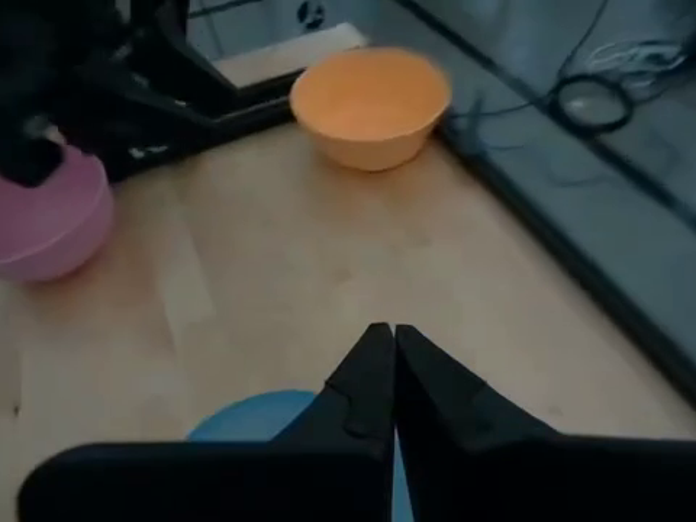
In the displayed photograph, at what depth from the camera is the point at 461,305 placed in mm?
421

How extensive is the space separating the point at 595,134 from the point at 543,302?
61.04 inches

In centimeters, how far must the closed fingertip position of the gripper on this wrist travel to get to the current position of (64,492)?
7.9

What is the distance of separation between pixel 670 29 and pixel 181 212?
8.028 feet

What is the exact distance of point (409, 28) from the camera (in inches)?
88.01

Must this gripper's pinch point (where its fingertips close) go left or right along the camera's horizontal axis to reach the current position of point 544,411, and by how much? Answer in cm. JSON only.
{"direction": "right", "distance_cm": 14.1}

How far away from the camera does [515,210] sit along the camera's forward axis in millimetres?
474

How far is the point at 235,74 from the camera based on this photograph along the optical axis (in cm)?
65.5

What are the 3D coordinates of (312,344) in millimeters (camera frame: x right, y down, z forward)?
(-31, 71, 404)

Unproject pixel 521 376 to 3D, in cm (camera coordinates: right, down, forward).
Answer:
(13.8, 9.2, 37.8)

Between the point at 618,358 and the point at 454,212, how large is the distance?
7.82 inches

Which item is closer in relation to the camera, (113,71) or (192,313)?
(113,71)

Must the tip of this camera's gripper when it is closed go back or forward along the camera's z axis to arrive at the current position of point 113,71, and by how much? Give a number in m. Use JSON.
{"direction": "forward", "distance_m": 0.143}

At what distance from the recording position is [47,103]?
23.3 centimetres

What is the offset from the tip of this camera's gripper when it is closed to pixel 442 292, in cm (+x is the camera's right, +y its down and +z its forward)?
(7.8, 0.9, 32.0)

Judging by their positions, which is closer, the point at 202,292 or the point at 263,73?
the point at 202,292

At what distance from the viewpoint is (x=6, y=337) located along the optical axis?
1.384 ft

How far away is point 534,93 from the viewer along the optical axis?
186.9 centimetres

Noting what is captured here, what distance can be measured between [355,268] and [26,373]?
0.997 feet

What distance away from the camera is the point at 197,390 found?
383 millimetres

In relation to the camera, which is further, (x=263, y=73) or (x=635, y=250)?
(x=635, y=250)

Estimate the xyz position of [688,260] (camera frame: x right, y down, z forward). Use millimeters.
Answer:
(971, -2, 1357)

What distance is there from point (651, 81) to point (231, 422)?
7.156 feet

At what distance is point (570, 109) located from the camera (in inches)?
70.58

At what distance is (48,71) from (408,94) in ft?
1.339

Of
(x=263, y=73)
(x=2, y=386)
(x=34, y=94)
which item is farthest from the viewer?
(x=263, y=73)

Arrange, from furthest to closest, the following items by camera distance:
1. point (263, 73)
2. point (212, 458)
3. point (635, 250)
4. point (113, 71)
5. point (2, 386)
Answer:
point (635, 250)
point (263, 73)
point (2, 386)
point (113, 71)
point (212, 458)
